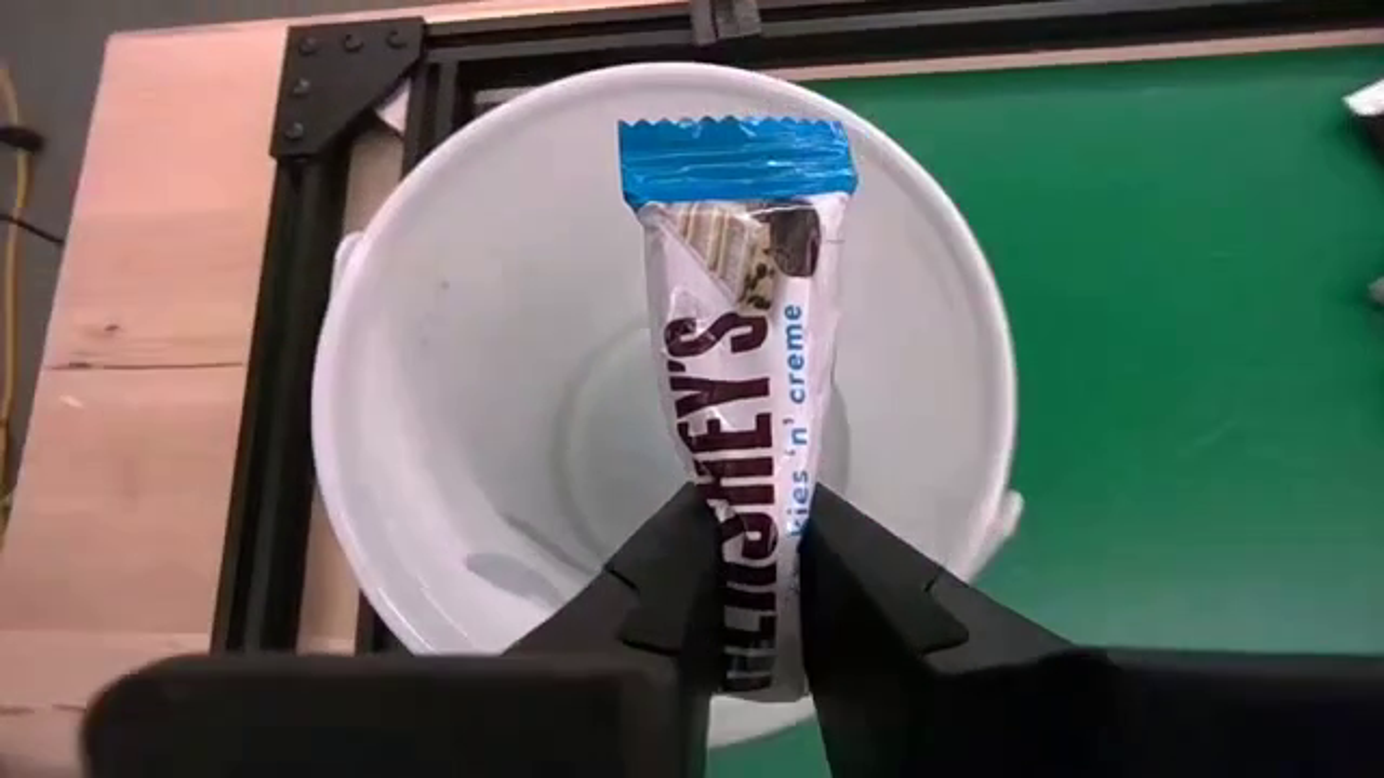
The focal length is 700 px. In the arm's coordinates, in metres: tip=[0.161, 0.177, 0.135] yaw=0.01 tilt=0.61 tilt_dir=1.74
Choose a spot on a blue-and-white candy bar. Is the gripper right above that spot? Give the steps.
Blue-and-white candy bar: at (736, 344)
Going straight down, the gripper lands at: (761, 516)
Offset right in the picture ~ -0.001 m
Offset up in the picture ~ 0.016 m
Picture right, in the arm's axes = (cos(yaw), sin(yaw)) = (cos(0.01), sin(0.01)) = (1.000, 0.010)
Picture up, in the arm's axes = (-sin(yaw), cos(yaw)) = (-0.010, 1.000)
Move = offset right * picture right + offset up * picture up = -0.001 * (1.000, 0.010) + 0.016 * (-0.010, 1.000) = (-0.001, 0.016) m
Target = tip + move = (0.161, 0.177) + (-0.001, 0.016) = (0.160, 0.193) m
Distance to move = sqrt((-0.001)**2 + 0.016**2) = 0.016 m
Lined up (within 0.02 m)? 0.016 < 0.02, so yes
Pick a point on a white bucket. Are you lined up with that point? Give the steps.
White bucket: at (433, 390)
Going straight down, the gripper lands at: (761, 516)
Offset right in the picture ~ -0.082 m
Offset up in the picture ~ 0.036 m
Picture right, in the arm's axes = (cos(yaw), sin(yaw)) = (cos(0.01), sin(0.01)) = (1.000, 0.010)
Picture up, in the arm's axes = (-sin(yaw), cos(yaw)) = (-0.010, 1.000)
Move = offset right * picture right + offset up * picture up = -0.082 * (1.000, 0.010) + 0.036 * (-0.010, 1.000) = (-0.082, 0.035) m
Target = tip + move = (0.161, 0.177) + (-0.082, 0.035) = (0.079, 0.212) m
Distance to move = sqrt((-0.082)**2 + 0.035**2) = 0.089 m
Lined up (within 0.02 m)? 0.089 >= 0.02, so no
